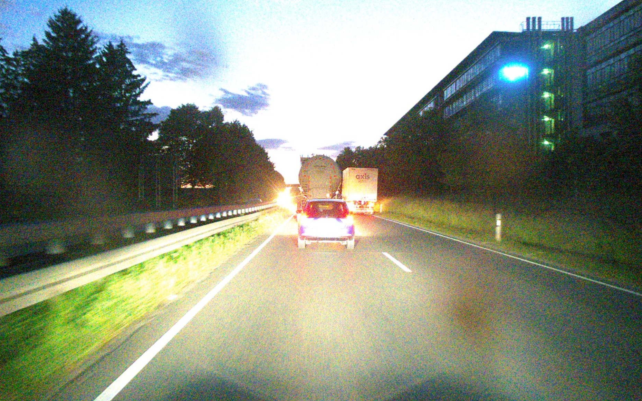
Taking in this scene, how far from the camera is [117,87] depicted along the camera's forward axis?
66.1 m

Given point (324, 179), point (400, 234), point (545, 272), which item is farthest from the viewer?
point (324, 179)

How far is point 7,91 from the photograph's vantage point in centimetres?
6325

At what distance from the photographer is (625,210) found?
2562 cm

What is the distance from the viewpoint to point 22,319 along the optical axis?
5250 mm

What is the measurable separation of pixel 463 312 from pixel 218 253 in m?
6.94

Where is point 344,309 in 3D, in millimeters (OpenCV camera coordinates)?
(318, 1399, 7529)

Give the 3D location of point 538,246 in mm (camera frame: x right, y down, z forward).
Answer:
(7313, 1470, 18764)

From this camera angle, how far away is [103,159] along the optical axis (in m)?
54.7

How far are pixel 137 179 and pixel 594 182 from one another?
53.6 meters

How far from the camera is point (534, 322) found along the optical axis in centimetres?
701

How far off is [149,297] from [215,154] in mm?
72116

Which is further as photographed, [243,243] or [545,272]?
[243,243]

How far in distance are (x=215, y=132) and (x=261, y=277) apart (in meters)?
69.2

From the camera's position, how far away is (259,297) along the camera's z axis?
8.35 metres

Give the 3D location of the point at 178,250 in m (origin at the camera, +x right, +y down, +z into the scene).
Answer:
(-2.95, 0.98, 11.57)

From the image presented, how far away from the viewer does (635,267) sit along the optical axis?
12.5 metres

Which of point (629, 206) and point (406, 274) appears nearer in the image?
point (406, 274)

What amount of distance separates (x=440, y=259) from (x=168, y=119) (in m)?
69.0

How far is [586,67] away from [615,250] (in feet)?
160

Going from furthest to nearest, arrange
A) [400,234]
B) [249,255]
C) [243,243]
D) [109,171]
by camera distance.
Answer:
[109,171], [400,234], [243,243], [249,255]

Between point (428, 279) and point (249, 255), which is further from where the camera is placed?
point (249, 255)

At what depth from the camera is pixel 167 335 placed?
6.09 meters
